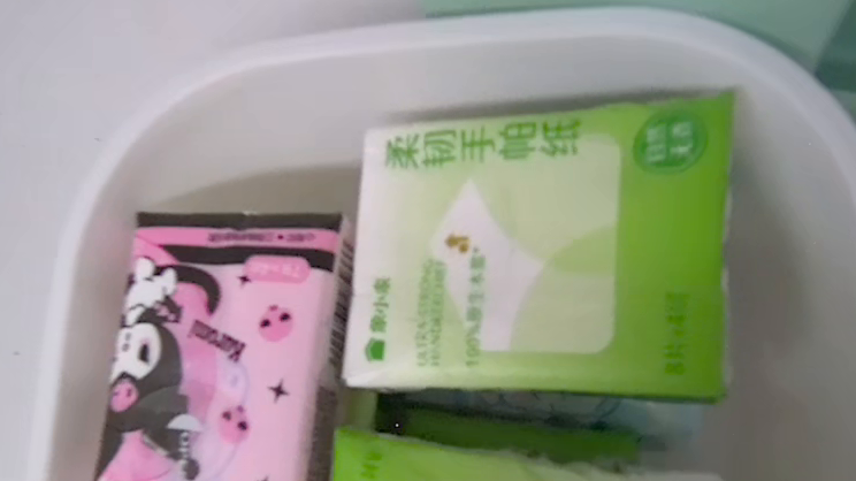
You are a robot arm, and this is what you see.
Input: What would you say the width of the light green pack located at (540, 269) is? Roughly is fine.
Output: Around 7 cm
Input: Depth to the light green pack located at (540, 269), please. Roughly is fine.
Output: Around 14 cm
